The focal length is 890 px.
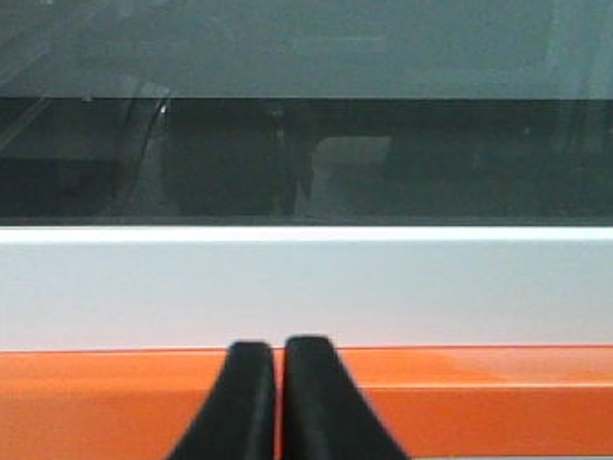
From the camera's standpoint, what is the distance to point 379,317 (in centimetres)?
26.2

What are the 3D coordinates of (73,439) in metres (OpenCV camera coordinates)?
(-0.063, 0.057, 0.244)

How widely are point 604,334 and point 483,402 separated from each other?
0.047 m

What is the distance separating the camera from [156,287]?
253 millimetres

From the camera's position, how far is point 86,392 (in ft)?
0.789

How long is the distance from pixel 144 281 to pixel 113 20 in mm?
738

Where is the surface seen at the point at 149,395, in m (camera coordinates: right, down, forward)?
(-0.042, 0.045, 0.241)

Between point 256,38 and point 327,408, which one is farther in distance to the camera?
point 256,38

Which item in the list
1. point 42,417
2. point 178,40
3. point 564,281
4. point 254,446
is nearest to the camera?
point 254,446

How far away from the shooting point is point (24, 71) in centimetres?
94.6

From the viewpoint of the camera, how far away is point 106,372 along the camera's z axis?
24.8cm

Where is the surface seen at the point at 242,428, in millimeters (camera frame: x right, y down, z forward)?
(-7, 20, 93)

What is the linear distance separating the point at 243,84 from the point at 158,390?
0.755 m

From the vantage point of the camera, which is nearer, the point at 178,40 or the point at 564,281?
the point at 564,281

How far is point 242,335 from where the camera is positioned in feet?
0.856

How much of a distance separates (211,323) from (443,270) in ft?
0.225

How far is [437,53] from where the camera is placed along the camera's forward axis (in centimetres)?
96.9

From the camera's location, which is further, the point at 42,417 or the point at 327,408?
the point at 42,417

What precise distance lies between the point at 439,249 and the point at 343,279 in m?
0.029

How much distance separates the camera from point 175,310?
0.256 meters

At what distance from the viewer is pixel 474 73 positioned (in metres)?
0.979

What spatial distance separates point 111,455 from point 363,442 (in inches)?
6.77

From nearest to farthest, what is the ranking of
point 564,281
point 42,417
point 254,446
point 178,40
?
1. point 254,446
2. point 42,417
3. point 564,281
4. point 178,40
